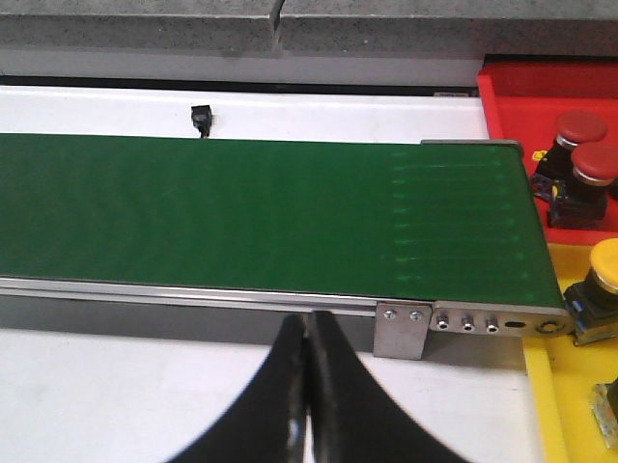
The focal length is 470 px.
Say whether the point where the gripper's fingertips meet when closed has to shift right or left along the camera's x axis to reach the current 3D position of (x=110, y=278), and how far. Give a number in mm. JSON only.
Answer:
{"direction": "left", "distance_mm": 131}

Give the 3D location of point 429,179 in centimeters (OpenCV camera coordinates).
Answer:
(8.7, -3.1, 35.2)

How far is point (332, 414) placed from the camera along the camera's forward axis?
0.238ft

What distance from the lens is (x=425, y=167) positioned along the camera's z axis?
1.184 ft

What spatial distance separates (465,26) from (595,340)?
311 mm

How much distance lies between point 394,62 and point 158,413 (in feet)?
1.36

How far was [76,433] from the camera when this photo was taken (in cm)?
31.4

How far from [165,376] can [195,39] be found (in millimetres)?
357

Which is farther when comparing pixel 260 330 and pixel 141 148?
pixel 141 148

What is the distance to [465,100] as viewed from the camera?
1.750 ft

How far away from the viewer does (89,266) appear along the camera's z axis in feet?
1.03

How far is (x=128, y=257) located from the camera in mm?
319

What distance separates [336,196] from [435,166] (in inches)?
3.18

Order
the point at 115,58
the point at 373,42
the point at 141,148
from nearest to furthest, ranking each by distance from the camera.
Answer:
the point at 141,148
the point at 373,42
the point at 115,58

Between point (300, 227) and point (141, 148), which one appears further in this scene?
point (141, 148)

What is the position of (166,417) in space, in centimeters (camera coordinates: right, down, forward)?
(-9.8, 13.1, 31.9)

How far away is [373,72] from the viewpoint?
538 millimetres

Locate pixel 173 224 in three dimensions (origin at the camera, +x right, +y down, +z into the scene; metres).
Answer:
(-0.099, 0.002, 0.337)

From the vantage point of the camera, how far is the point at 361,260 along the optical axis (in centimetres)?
30.7

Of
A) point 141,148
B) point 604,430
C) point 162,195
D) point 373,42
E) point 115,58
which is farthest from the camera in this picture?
point 115,58

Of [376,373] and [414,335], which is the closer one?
[414,335]

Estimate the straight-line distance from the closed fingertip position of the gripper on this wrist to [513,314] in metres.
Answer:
0.20

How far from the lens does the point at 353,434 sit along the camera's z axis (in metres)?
0.07

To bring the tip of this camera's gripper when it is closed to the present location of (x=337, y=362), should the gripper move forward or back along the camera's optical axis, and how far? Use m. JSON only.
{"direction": "back", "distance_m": 0.029}

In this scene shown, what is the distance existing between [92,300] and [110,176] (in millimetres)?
106

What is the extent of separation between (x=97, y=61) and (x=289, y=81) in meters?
0.23

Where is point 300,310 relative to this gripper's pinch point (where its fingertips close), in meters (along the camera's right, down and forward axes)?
(-0.008, 0.024, 0.181)
